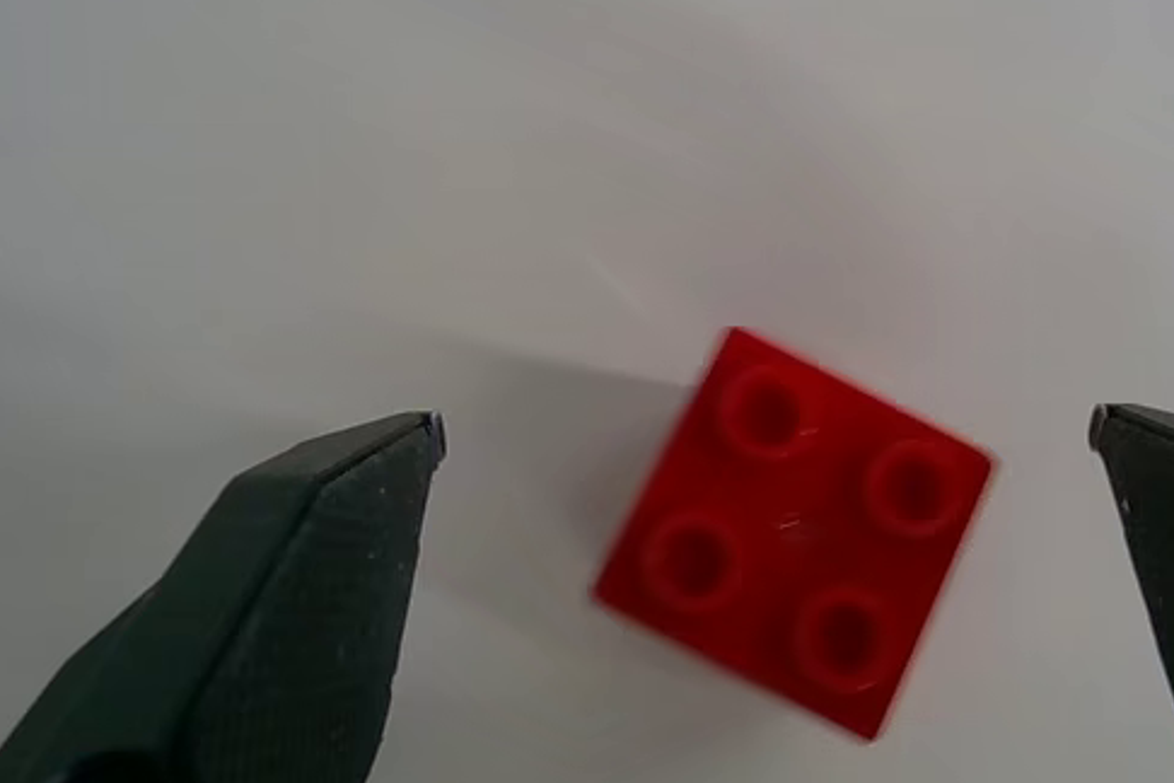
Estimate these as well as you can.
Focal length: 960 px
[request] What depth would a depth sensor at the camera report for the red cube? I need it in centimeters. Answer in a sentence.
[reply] The depth at the red cube is 10.0 centimeters.
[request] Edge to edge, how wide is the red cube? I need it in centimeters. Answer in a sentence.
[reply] A gripper closing on the red cube needs an opening of about 3.3 centimeters.
